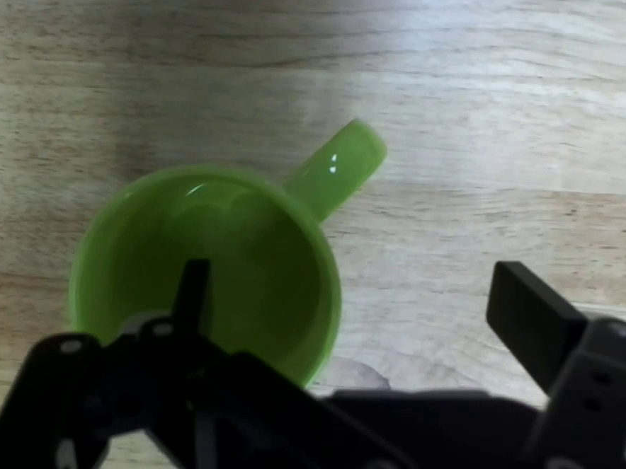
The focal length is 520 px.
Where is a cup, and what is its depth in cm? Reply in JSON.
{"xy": [201, 211], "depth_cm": 23.2}
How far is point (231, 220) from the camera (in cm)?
23.2
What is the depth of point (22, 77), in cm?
25.6
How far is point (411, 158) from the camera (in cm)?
24.4
